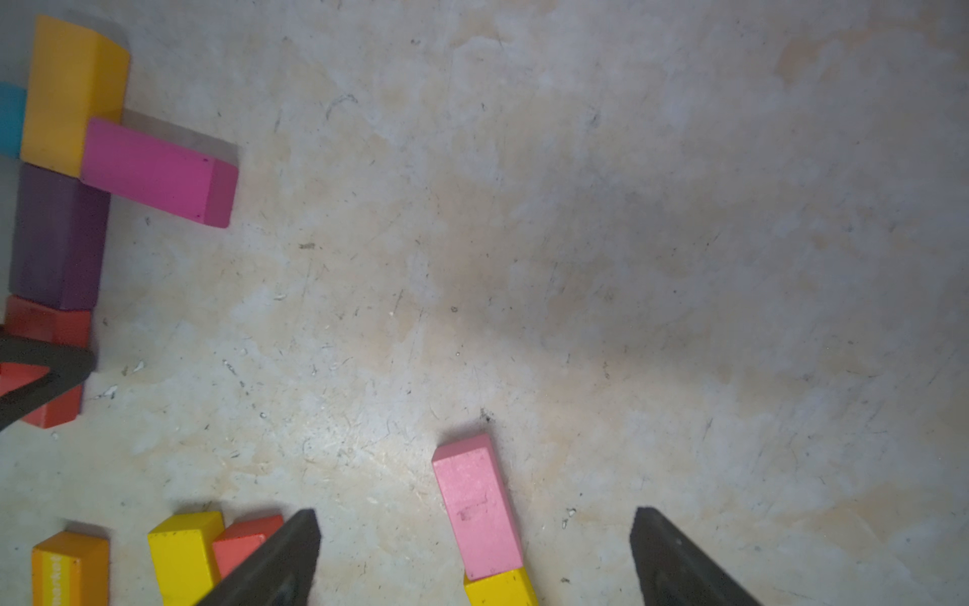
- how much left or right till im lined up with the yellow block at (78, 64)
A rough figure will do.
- I need to move sideways to line up with the yellow block at (78, 64), and the move is 17 centimetres left.
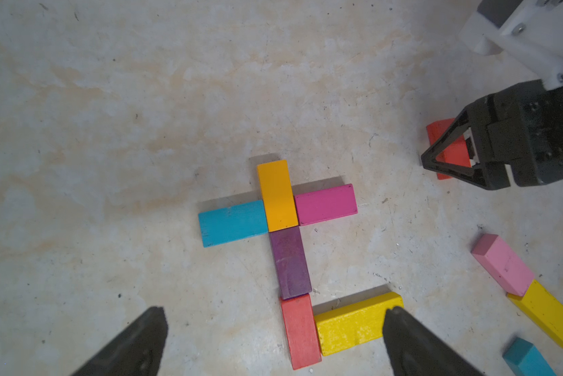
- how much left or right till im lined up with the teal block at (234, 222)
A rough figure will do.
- I need to move sideways to line up with the teal block at (234, 222), and the move is 3 centimetres left.
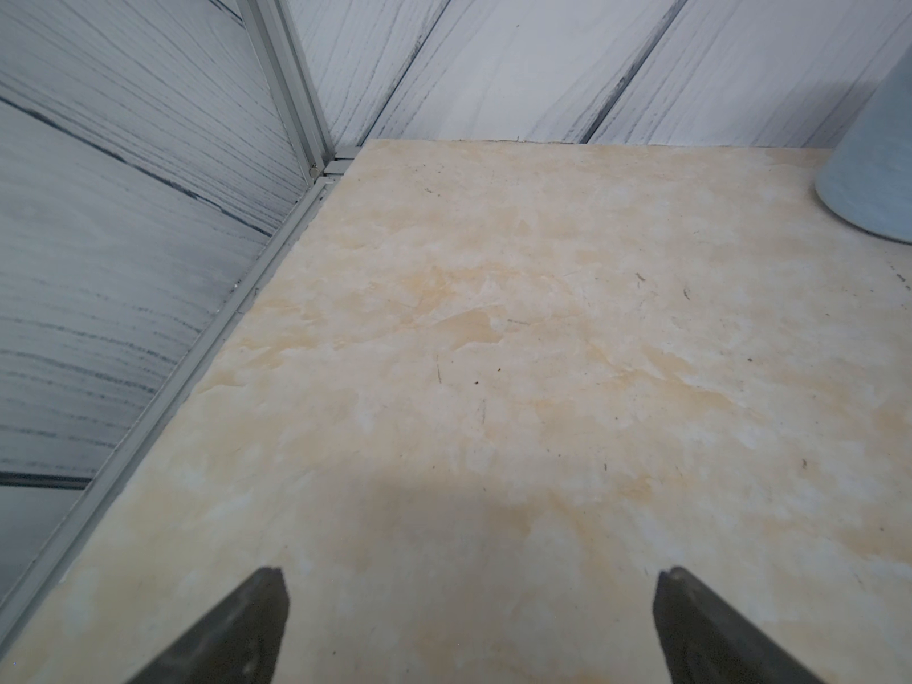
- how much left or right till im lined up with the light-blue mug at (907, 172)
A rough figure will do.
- I need to move sideways to line up with the light-blue mug at (907, 172), and the move is 26 centimetres right.
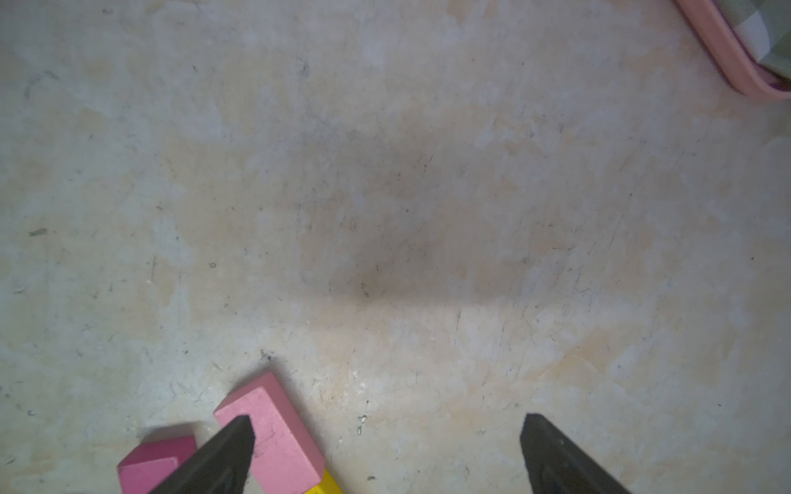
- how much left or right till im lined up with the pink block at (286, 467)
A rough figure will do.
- I need to move sideways to line up with the pink block at (286, 467), and the move is 5 centimetres left.
